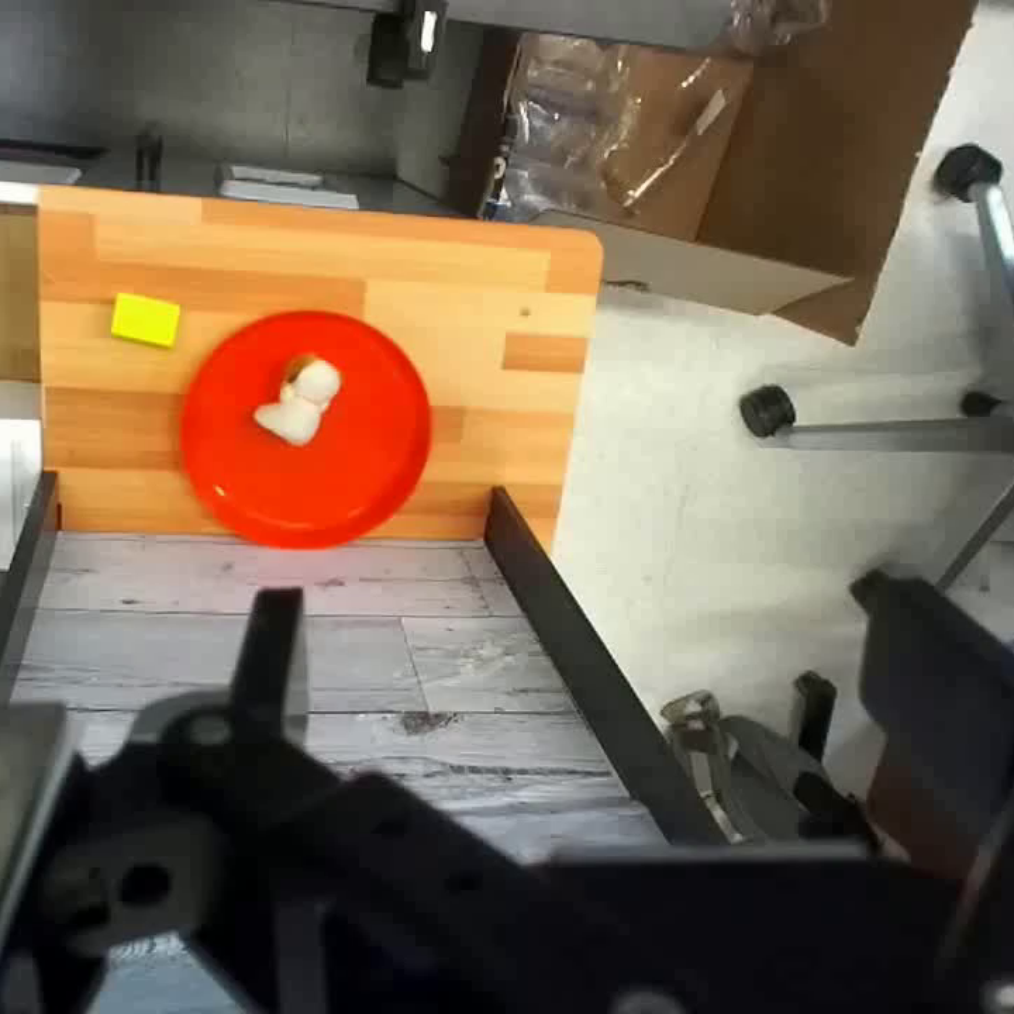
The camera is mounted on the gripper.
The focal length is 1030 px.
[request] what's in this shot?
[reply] A wrist-camera view of a wooden board holding a round red plate with a small white and brown object on it and a yellow block nearby, with a cardboard box and chair legs off to the side.
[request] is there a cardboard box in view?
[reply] Yes, an open one
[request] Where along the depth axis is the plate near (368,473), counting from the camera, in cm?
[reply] 78.2 centimeters
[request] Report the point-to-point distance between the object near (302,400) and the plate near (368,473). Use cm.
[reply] 8.8 centimeters
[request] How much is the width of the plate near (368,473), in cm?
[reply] 18.1 centimeters
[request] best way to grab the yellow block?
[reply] Grip it by two opposite sides
